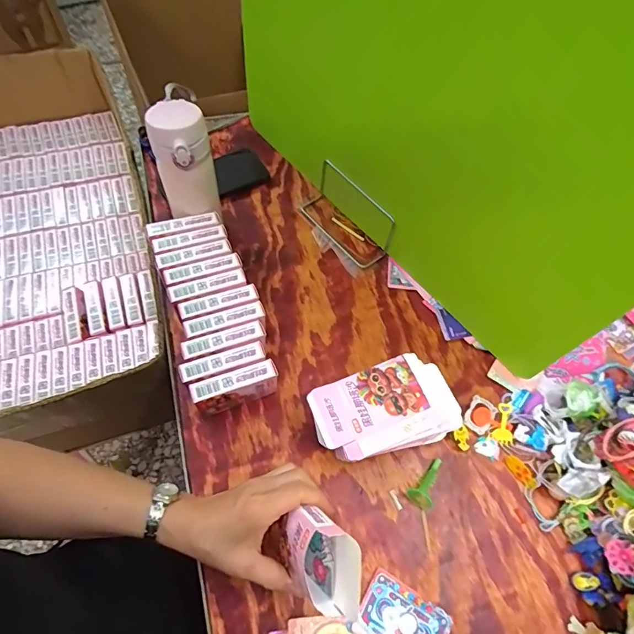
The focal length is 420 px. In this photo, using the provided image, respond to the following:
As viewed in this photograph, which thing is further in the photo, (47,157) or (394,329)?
(47,157)

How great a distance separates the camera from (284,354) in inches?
21.45

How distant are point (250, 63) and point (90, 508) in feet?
1.899

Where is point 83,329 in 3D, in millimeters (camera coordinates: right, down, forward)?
(-334, 19, 607)

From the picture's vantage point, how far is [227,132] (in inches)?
29.12

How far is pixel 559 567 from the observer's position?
453mm

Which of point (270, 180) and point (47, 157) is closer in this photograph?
point (270, 180)

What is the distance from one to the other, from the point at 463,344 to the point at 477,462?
6.04 inches

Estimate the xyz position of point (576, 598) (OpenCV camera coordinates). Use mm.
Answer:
(272, 294, 443)

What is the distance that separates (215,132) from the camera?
729 mm

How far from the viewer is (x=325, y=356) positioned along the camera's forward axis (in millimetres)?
552

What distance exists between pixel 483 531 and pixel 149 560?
0.367 m

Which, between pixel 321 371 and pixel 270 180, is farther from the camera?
pixel 270 180

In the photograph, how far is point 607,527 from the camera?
1.479 ft

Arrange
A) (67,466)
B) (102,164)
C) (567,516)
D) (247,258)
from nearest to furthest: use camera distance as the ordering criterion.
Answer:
(67,466), (567,516), (247,258), (102,164)

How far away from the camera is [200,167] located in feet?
1.727

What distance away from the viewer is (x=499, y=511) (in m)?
0.479

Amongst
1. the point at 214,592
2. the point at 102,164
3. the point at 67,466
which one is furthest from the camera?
the point at 102,164

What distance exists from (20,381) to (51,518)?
0.918ft

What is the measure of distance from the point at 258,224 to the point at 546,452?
0.495 meters

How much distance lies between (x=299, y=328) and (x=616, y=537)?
41.7 cm

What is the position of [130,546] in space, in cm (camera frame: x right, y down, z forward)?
(-20.3, 25.0, 46.2)

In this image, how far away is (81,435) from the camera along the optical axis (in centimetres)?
60.7
